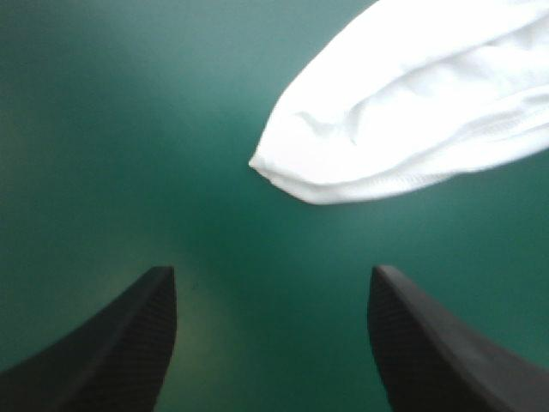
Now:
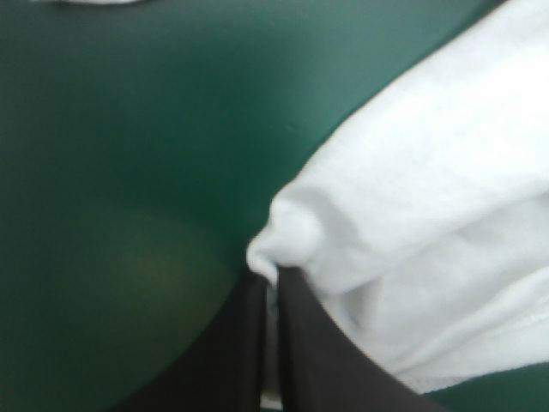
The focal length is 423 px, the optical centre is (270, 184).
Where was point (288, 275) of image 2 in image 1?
on the gripper
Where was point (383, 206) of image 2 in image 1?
[382, 60]
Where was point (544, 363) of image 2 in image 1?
[469, 179]
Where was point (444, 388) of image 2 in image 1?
[410, 188]
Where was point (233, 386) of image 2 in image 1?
on the gripper
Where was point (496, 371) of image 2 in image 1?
[440, 175]
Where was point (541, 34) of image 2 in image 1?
out of view
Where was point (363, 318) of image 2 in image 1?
[366, 133]
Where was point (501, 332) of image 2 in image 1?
[443, 150]
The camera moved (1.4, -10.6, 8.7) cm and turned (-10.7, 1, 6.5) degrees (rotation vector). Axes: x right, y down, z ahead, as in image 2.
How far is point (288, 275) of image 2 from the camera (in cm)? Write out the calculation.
Same point in image 1: it moves with the camera, so can't triangulate
Estimated depth ≈ 10.7 cm
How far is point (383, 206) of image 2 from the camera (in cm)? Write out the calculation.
Same point in image 1: (382, 60)
Lens distortion: small
Corrected for the turn = (382, 60) rotated by (10.7, -1, -6.5) degrees = (362, -44)
Shift in y = -44 - 206 = -250 px
Pixels from centre = -44 - 184 = -228 px
Depth = (focal length × move down - pixels from centre × move ahead) / shift = (423 × (-10.6) - (-228) × 8.7) / (-250) = (-4483.8 - (-1983.6)) / (-250) = -2500.2 / (-250) = 10.0 cm
